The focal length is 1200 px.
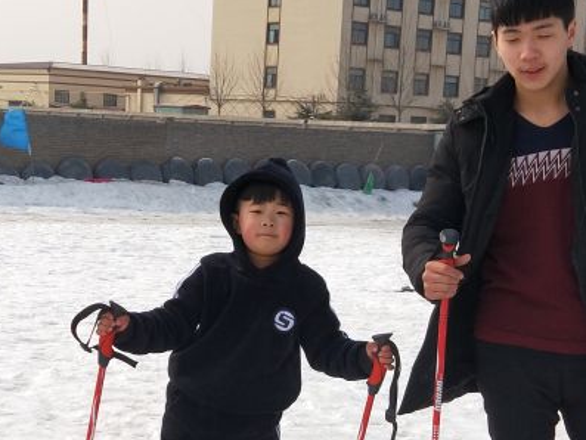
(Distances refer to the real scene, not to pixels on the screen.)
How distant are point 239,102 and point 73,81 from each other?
29.9 feet

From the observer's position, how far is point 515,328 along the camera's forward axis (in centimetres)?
309

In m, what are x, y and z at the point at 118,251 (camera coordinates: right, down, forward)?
(-2.22, 0.41, 15.18)

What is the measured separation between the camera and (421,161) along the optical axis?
111 feet

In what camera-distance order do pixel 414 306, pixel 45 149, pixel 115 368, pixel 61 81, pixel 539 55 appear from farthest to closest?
pixel 61 81 → pixel 45 149 → pixel 414 306 → pixel 115 368 → pixel 539 55

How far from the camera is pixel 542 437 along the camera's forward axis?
309 cm

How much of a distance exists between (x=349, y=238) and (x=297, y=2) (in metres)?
47.2

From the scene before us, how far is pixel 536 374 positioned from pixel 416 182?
28511 millimetres

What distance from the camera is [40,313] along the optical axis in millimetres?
9597

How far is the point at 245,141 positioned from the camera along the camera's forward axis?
104ft

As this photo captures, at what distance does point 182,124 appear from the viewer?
30.6 meters

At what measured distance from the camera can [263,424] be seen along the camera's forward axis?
10.5ft

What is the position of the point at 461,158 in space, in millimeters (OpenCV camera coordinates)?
(436, -157, 3141)

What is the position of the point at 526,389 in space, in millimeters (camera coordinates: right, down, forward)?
(596, 433, 3057)

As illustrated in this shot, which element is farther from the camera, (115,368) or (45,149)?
(45,149)

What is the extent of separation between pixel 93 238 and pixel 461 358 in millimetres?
14029

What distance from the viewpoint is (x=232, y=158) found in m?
30.8

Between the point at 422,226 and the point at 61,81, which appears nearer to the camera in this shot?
the point at 422,226

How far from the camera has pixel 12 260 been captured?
44.1 feet

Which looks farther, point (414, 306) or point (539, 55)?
point (414, 306)

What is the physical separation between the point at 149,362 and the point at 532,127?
510cm

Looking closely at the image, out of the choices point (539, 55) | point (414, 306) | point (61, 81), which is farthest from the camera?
point (61, 81)

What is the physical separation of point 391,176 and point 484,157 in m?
28.2
